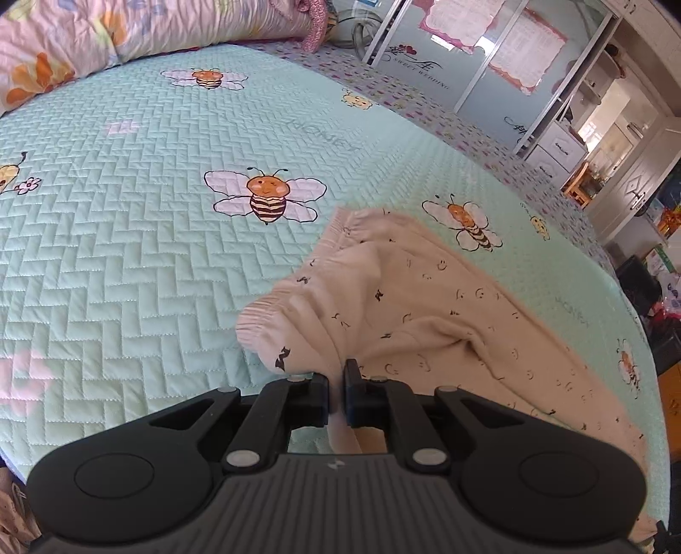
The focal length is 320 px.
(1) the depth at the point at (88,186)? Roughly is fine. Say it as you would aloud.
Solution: Twenty-five centimetres
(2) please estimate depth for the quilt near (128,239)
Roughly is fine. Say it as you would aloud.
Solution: Twenty-four centimetres
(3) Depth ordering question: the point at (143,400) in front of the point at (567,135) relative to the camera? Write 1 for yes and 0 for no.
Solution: 1
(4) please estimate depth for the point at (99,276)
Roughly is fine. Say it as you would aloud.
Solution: Twenty centimetres
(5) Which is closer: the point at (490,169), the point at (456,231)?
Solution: The point at (456,231)
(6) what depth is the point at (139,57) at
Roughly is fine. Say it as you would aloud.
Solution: Forty-nine centimetres
